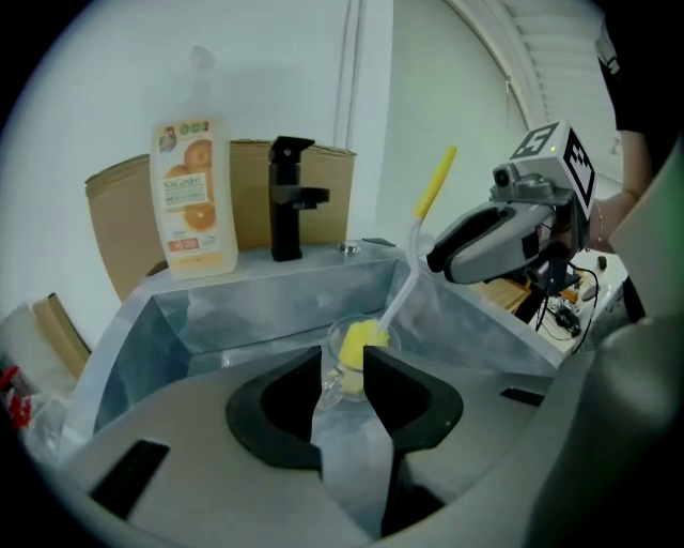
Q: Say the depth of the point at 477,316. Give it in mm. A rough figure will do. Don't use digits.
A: One hundred eighty-three millimetres.
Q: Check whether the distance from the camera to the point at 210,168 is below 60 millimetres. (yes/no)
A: No.
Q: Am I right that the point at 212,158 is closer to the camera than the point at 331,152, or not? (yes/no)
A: Yes.
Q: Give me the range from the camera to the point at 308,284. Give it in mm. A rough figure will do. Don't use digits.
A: Two hundred forty-seven millimetres.
